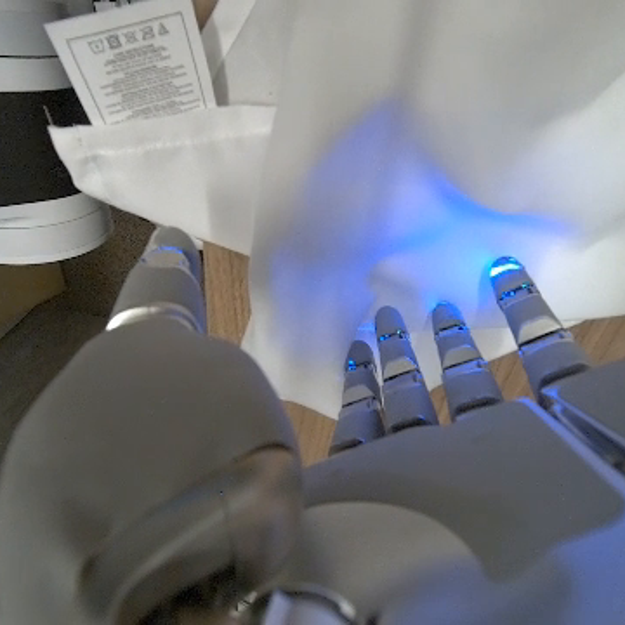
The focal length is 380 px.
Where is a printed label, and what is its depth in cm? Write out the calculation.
Location: (129, 63)
Edge pixels: (69, 80), (202, 46)
Apparent span = sqrt((202 - 69)^2 + (80 - 46)^2) = 137 px
Real span: about 5.0 cm
Depth = focal length * real span / apparent span = 380 * 5.0 / 137 = 13.9 cm
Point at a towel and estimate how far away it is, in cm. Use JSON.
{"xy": [499, 157], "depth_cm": 14.0}
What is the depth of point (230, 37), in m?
0.163
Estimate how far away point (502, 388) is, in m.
0.262
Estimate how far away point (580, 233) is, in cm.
16.5
